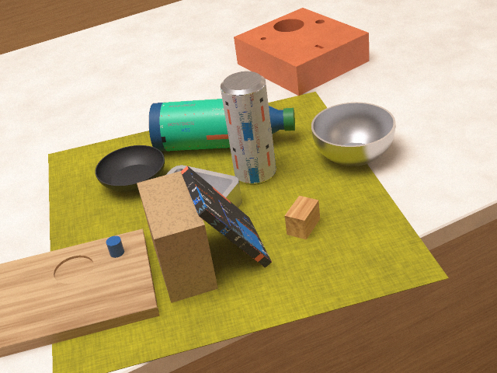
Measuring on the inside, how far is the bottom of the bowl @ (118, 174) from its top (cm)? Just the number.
2.0

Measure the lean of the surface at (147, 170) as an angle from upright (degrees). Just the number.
89

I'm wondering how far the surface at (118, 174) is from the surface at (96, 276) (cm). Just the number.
19.8

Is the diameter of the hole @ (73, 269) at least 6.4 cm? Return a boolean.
false

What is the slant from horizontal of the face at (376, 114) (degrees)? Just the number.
82

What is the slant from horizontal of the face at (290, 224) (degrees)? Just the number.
90

